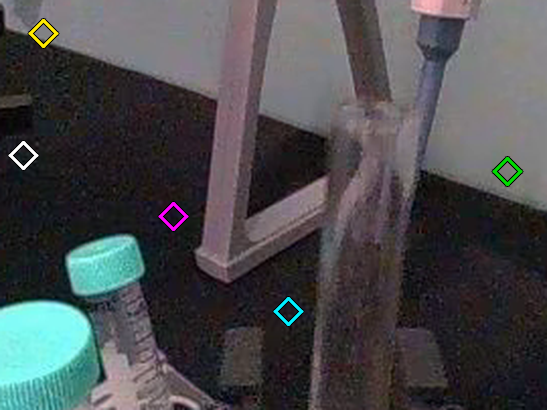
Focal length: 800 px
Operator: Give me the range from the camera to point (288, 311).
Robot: 420 mm.
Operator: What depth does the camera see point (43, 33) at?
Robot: 849 mm.
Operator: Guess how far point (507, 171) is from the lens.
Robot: 504 mm.
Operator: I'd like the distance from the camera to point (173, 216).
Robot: 509 mm.
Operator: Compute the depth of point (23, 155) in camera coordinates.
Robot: 597 mm.
